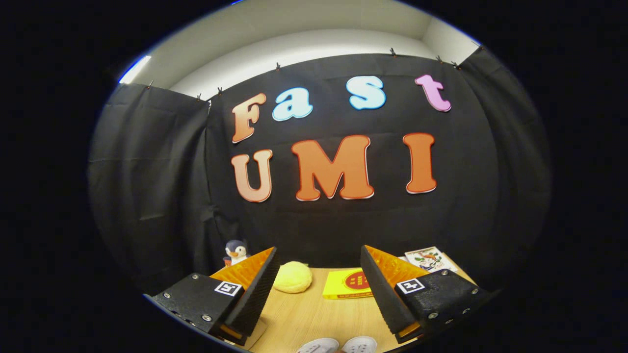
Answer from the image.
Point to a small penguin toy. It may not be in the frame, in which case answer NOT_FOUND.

x=237, y=251

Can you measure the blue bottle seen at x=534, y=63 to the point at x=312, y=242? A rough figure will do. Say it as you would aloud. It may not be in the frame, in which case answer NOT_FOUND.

NOT_FOUND

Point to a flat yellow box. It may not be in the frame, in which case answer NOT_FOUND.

x=346, y=284

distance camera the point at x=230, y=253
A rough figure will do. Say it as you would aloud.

Five hundred fifty-nine millimetres.

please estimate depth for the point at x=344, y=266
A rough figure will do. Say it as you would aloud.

Seven hundred eighteen millimetres.

